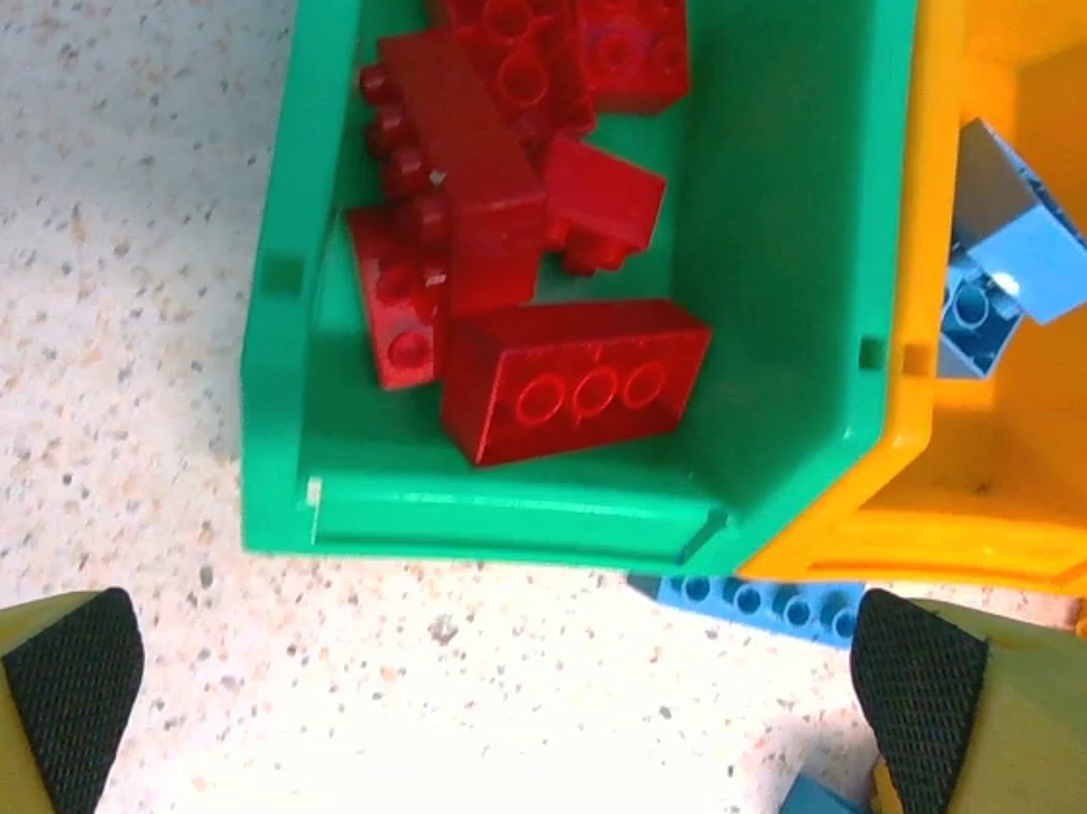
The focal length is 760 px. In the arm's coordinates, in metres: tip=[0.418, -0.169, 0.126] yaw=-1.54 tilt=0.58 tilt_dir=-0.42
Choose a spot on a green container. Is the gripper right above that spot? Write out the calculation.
Green container: pixel (799, 186)
Where the gripper would land: (406, 530)
Offset right in the image ≈ 0.083 m
Offset up in the image ≈ 0.075 m
Image right, in the arm's axes = (cos(yaw), sin(yaw)) = (cos(-1.54), sin(-1.54)) = (0.031, -1.000)
Image up, in the arm's axes = (-sin(yaw), cos(yaw)) = (1.000, 0.031)
Move = offset right · image right + offset up · image up = 0.083 · (0.031, -1.000) + 0.075 · (1.000, 0.031) = (0.078, -0.081) m
New position = tip + move = (0.418, -0.169) + (0.078, -0.081) = (0.496, -0.250) m
Distance to move = √(0.078² + (-0.081)²) = 0.112 m
Lined up (within 0.02 m)? 0.112 ≥ 0.02, so no
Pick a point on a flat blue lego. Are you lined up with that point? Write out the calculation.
Flat blue lego: pixel (759, 604)
Where the gripper would land: (406, 530)
Offset right in the image ≈ 0.098 m
Offset up in the image ≈ -0.027 m
Image right, in the arm's axes = (cos(yaw), sin(yaw)) = (cos(-1.54), sin(-1.54)) = (0.031, -1.000)
Image up, in the arm's axes = (-sin(yaw), cos(yaw)) = (1.000, 0.031)
Move = offset right · image right + offset up · image up = 0.098 · (0.031, -1.000) + (-0.027) · (1.000, 0.031) = (-0.024, -0.099) m
New position = tip + move = (0.418, -0.169) + (-0.024, -0.099) = (0.394, -0.268) m
Distance to move = √((-0.024)² + (-0.099)²) = 0.102 m
Lined up (within 0.02 m)? 0.102 ≥ 0.02, so no
